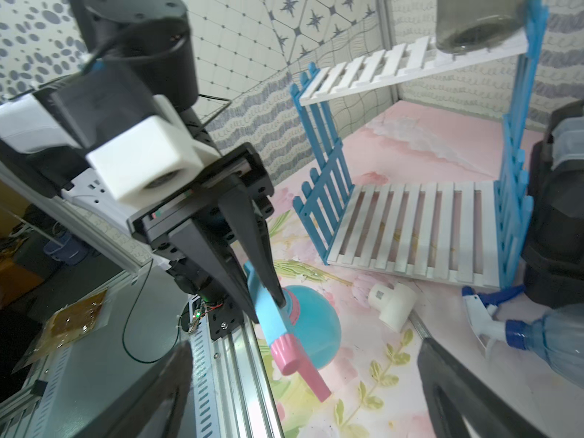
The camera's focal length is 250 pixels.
extra depth of the white pipe fitting at pixel (392,303) over the light blue container at pixel (311,326) (m) = 0.174
viewer distance to the shelf rack at pixel (410,227) (m) = 0.455
camera depth of the surface at (572,196) (m) = 0.217
the surface at (540,74) distance to camera (m) = 0.466
camera depth of the surface at (264,388) (m) = 0.400
distance camera to the surface at (403,49) (m) = 0.341
measured depth of the surface at (264,171) (m) = 0.198
the surface at (24,152) z distance from camera (m) = 0.338
